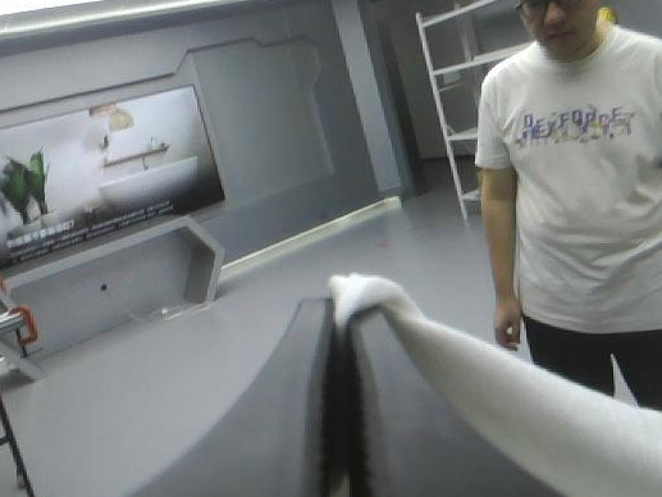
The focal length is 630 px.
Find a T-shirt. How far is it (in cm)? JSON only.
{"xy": [587, 130], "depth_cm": 101.9}
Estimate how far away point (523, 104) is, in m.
1.08
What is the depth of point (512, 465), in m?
0.07
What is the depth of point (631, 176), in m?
1.01
